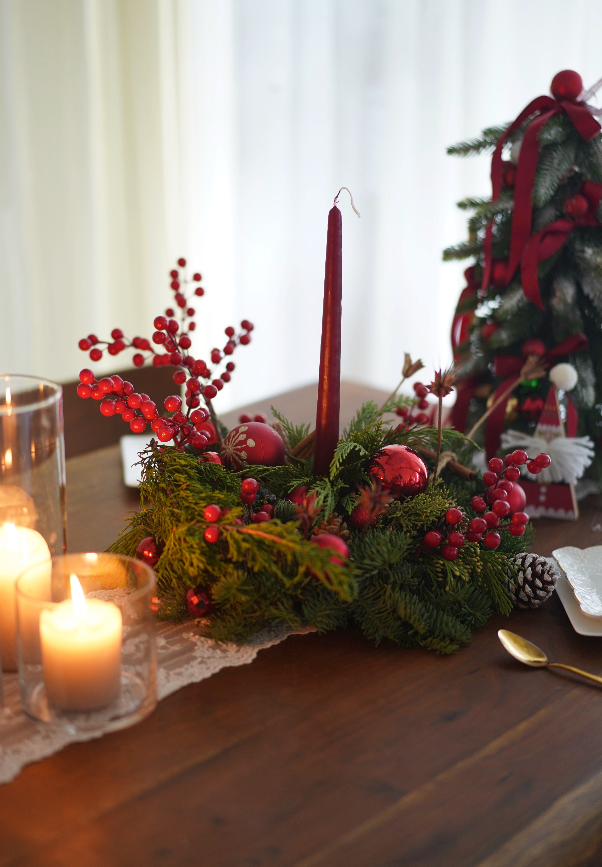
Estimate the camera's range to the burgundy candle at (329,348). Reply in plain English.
Looks like 98.6 cm.

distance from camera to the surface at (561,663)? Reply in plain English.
Approximately 95.1 cm.

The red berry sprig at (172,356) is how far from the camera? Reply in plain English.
105.4 cm or so.

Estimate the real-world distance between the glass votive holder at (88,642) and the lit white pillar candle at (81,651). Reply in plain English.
Roughly 0.8 cm.

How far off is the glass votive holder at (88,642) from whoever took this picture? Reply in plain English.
About 83.3 cm from the camera.

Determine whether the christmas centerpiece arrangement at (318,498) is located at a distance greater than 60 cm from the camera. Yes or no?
yes

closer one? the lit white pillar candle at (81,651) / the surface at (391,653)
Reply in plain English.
The lit white pillar candle at (81,651).

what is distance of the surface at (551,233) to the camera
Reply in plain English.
That's 125.3 cm.

